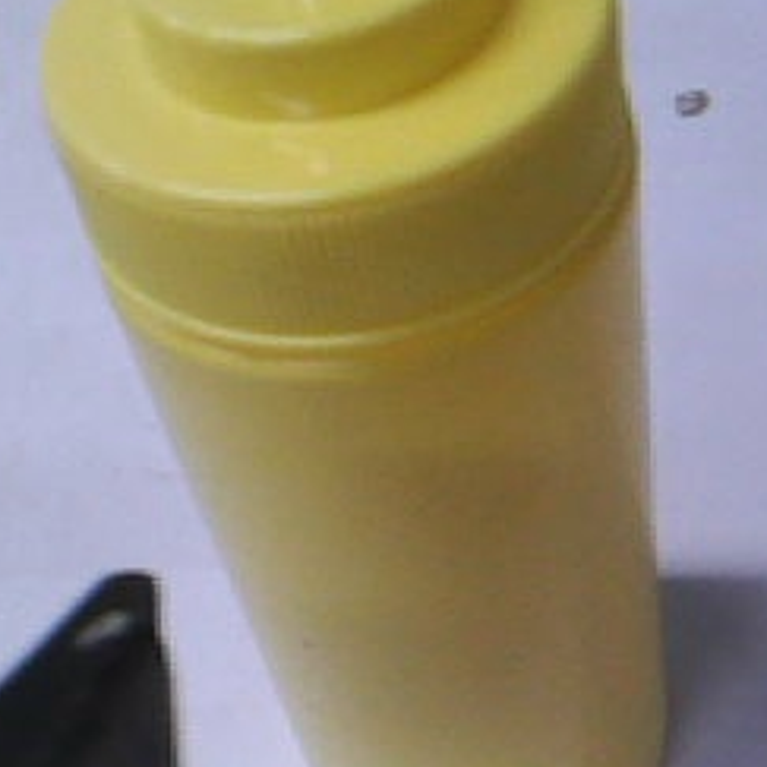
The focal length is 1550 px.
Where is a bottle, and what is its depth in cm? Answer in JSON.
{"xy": [332, 77], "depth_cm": 14.7}
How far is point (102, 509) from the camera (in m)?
0.325
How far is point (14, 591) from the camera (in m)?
0.313
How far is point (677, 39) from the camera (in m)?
0.408
